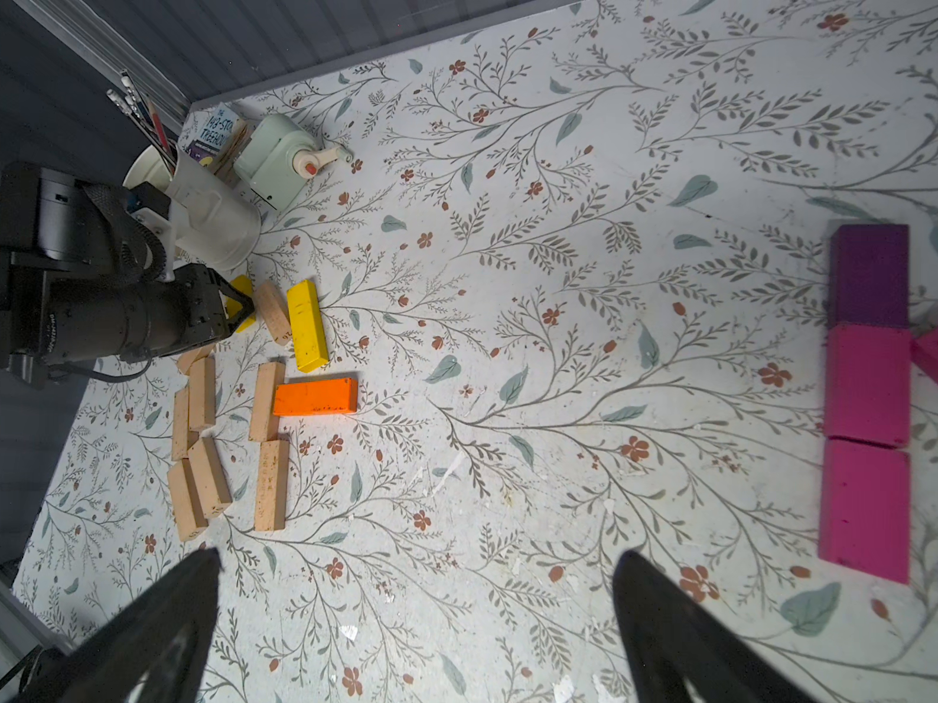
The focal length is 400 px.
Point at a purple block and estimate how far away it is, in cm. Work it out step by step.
Pixel: (867, 247)
Edges: (868, 225), (868, 324)
Span in pixels = 324 - 225 = 99 px
Physical span ≈ 5.8 cm
Depth = focal length * physical span / span in pixels = 400 * 5.8 / 99 = 23.4 cm
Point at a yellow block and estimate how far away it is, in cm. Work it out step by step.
Pixel: (312, 355)
Edges: (298, 284), (314, 368)
Span in pixels = sqrt((314 - 298)^2 + (368 - 284)^2) = 86 px
Physical span ≈ 9.2 cm
Depth = focal length * physical span / span in pixels = 400 * 9.2 / 86 = 42.8 cm
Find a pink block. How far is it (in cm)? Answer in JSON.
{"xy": [863, 535], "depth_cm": 20.3}
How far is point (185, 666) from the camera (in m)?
0.084
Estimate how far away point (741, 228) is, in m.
0.276
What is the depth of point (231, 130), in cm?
51.6
